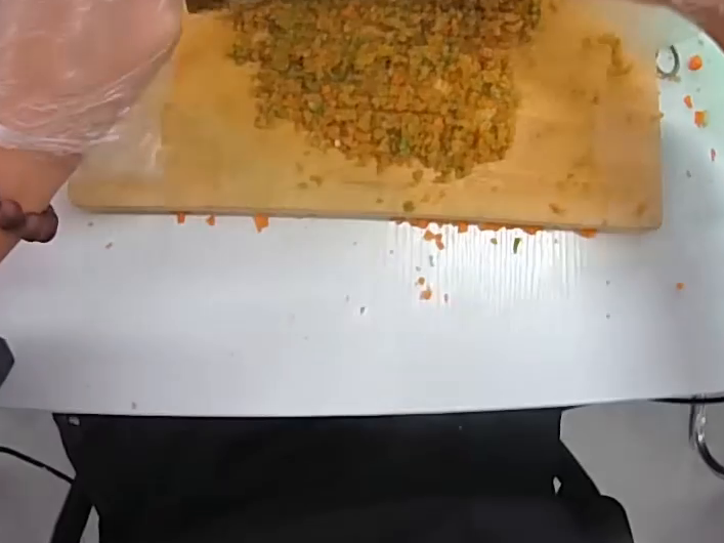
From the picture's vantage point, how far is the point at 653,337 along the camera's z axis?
1.120ft

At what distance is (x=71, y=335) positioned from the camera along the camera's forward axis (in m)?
0.296

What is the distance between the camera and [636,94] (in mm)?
322

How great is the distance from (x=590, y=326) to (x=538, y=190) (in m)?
0.084

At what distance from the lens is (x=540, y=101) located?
316mm

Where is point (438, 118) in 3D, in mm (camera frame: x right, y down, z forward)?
(36, -75, 300)

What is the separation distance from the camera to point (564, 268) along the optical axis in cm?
33.3

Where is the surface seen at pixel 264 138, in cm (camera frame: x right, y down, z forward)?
(-4.7, -6.4, 29.6)

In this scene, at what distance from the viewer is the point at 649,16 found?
1.075ft

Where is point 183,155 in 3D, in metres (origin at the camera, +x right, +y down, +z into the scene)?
(-0.086, -0.056, 0.292)

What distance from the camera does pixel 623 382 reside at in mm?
340

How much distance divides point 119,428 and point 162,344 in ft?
0.597

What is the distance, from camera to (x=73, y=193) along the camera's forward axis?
0.287m

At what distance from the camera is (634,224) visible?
32.2 cm
